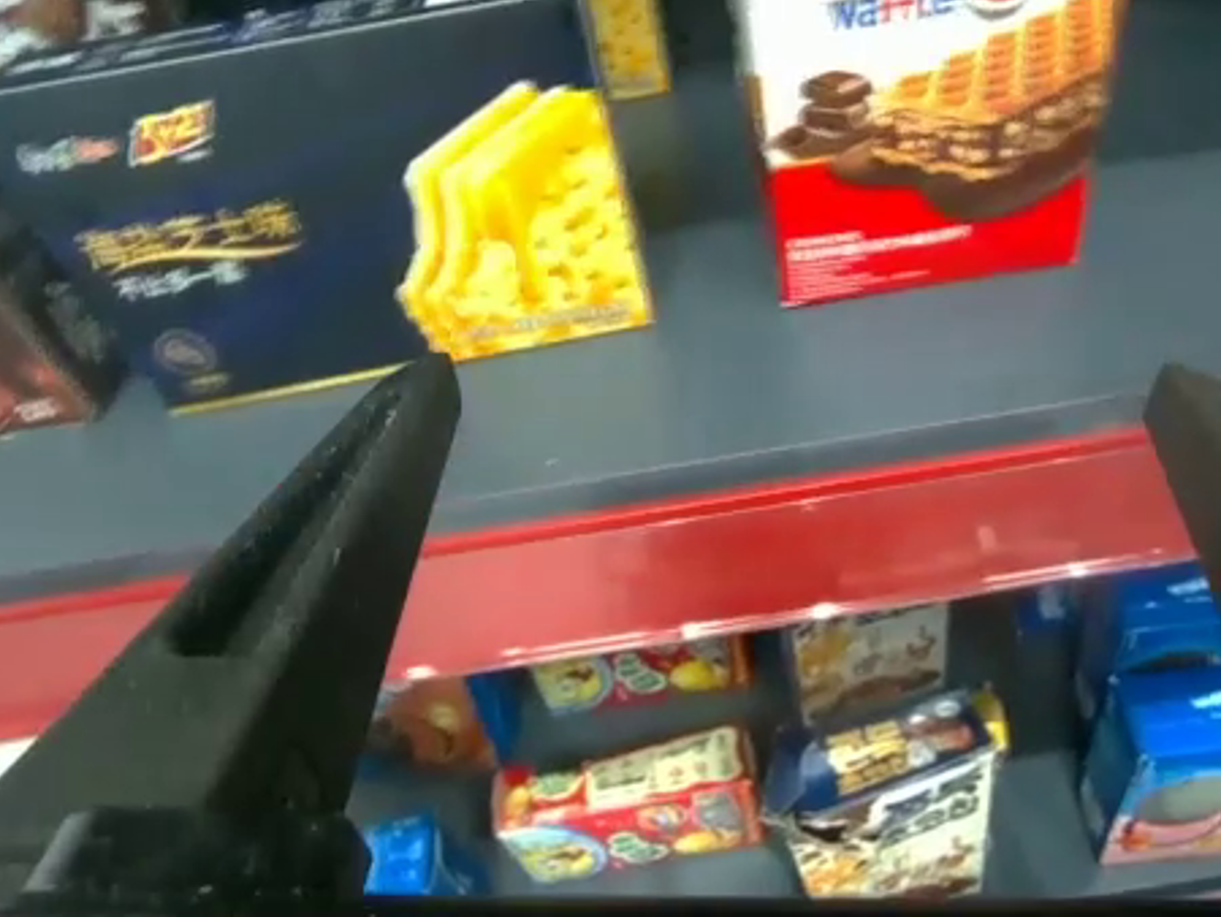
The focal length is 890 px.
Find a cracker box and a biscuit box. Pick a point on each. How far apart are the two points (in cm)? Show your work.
Cracker box: pixel (929, 44), depth ≈ 23.3 cm
Biscuit box: pixel (326, 212), depth ≈ 24.8 cm
Difference across the image ≈ 17.0 cm
Depth difference = 24.8 − 23.3 = 1.5 cm
Straight-line distance = √(difference across the image² + depth difference²) = √(17.0² + 1.5²) = 17.1 cm
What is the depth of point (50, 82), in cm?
21.9
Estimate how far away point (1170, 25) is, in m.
0.411
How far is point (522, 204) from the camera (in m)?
0.253
